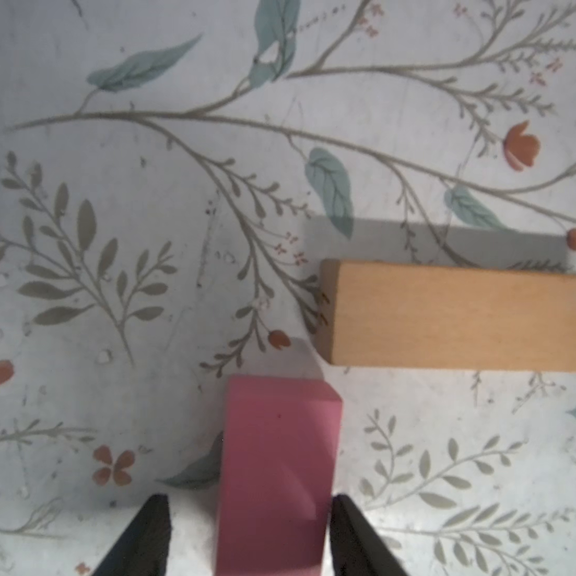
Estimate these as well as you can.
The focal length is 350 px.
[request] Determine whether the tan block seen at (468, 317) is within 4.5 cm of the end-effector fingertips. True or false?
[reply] false
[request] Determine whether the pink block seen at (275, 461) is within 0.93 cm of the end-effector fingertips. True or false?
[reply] false
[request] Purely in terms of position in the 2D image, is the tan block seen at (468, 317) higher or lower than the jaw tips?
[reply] higher
